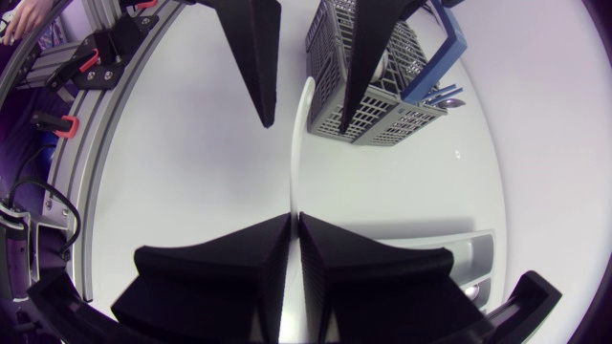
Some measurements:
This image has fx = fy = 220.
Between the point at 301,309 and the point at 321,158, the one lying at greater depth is the point at 321,158.
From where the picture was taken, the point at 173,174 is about 225 millimeters away.
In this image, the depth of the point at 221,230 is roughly 220 millimeters.
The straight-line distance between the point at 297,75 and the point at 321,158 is 138 millimeters.
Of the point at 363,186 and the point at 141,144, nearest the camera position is the point at 141,144.
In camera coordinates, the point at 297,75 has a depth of 320 millimeters.
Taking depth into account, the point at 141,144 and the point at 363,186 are 299 millimeters apart.
